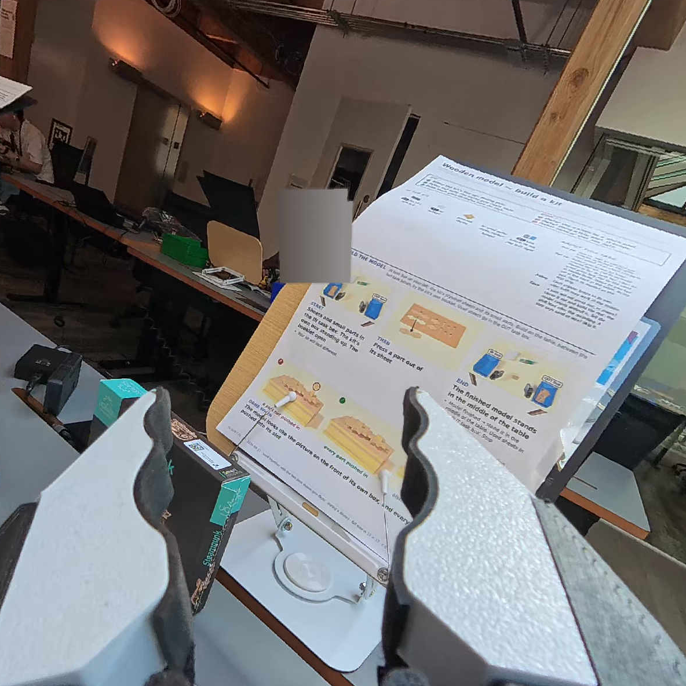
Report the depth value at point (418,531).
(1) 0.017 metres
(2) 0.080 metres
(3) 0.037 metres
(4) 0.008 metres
2
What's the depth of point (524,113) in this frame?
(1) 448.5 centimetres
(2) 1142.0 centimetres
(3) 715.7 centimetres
1
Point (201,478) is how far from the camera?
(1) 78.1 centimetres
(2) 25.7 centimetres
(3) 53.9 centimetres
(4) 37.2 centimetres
4
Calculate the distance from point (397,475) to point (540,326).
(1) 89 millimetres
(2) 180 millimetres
2
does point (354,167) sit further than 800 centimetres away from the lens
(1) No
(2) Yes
1
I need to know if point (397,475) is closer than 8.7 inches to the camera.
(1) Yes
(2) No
2
